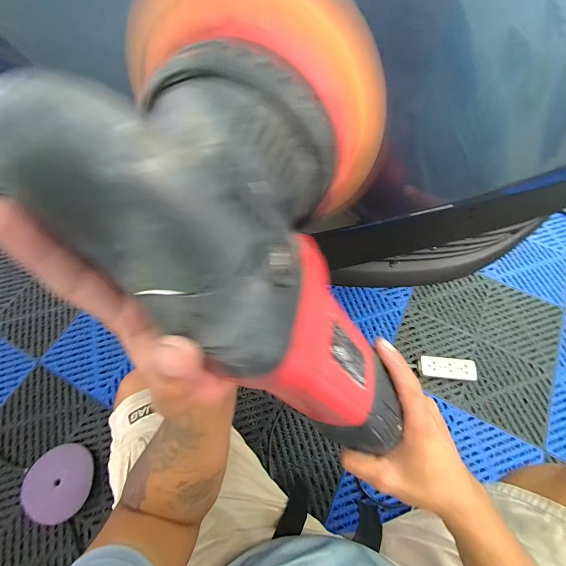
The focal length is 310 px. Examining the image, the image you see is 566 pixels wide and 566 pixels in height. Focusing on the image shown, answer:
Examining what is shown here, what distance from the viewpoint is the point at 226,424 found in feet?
0.901

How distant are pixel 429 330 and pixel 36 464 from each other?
102.7 cm

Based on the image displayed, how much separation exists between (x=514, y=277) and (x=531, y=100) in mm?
849

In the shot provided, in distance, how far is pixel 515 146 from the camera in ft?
0.824

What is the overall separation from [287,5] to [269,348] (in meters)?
0.148

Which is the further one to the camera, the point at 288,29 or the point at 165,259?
the point at 288,29

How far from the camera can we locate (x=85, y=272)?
0.133 metres

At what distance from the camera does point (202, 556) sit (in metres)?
0.384

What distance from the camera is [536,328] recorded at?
84.8 cm

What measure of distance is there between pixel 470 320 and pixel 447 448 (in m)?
0.737

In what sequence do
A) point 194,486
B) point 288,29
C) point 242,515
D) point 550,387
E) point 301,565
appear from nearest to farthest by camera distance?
1. point 288,29
2. point 194,486
3. point 301,565
4. point 242,515
5. point 550,387

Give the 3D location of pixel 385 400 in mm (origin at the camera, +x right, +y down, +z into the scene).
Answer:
(73, 84, 220)

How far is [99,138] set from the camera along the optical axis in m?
0.085

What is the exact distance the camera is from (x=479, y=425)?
0.745m

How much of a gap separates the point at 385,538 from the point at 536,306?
78.3 centimetres

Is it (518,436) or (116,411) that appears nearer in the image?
(116,411)

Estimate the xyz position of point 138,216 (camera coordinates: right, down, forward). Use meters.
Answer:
(-0.045, -0.021, 0.096)

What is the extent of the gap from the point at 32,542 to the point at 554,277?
1501mm

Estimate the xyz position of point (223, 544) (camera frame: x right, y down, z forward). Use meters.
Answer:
(-0.076, 0.336, 0.393)

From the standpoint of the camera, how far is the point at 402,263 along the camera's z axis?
0.375 meters

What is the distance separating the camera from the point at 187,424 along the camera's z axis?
0.241 metres

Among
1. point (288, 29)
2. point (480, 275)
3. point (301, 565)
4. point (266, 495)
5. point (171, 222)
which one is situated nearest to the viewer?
point (171, 222)

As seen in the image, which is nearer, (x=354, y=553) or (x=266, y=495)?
(x=354, y=553)
